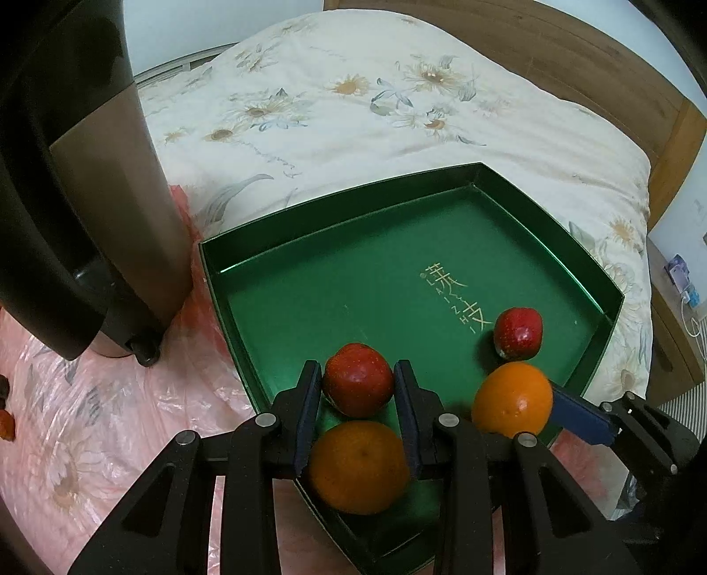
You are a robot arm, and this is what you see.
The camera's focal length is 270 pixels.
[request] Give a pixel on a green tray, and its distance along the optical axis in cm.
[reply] x=442, y=195, 25.8 centimeters
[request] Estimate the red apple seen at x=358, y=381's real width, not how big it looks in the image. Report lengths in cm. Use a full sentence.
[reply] A grasp on the red apple seen at x=358, y=381 requires a jaw opening of about 3.2 centimeters.
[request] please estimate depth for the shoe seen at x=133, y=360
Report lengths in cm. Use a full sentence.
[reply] This image doesn't seem to have a shoe in it.
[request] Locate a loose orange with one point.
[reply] x=358, y=467
